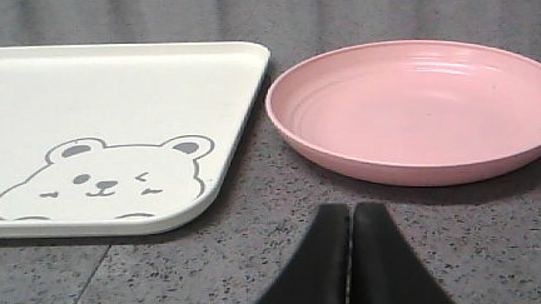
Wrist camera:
[request] Tell me the distance from the viewpoint to the plate at column 422, row 108.
[reply] about 43.6cm
[request] How far forward is the tray at column 90, row 133, measured from the fingertips along where the gripper points?
[reply] about 28.5cm
[request] To center the gripper on the tray at column 90, row 133, go left or right?
[reply] left
